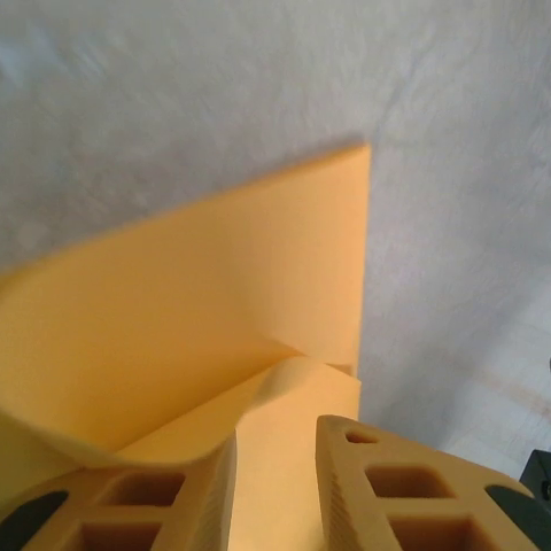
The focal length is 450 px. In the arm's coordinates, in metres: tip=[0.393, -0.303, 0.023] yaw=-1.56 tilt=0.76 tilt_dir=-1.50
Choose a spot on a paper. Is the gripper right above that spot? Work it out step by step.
Paper: at (192, 288)
Where the gripper would land: (252, 422)
Error right in the image ≈ -0.014 m
Error up in the image ≈ 0.038 m
Image right, in the arm's axes = (cos(yaw), sin(yaw)) = (cos(-1.56), sin(-1.56)) = (0.011, -1.000)
Image up, in the arm's axes = (-sin(yaw), cos(yaw)) = (1.000, 0.011)
Move = error right * image right + error up * image up = -0.014 * (0.011, -1.000) + 0.038 * (1.000, 0.011) = (0.038, 0.014) m
New position = tip + move = (0.393, -0.303) + (0.038, 0.014) = (0.431, -0.289) m
Length of the move = sqrt(0.038^2 + 0.014^2) = 0.040 m
Lined up (within 0.02 m)? 0.040 >= 0.02, so no
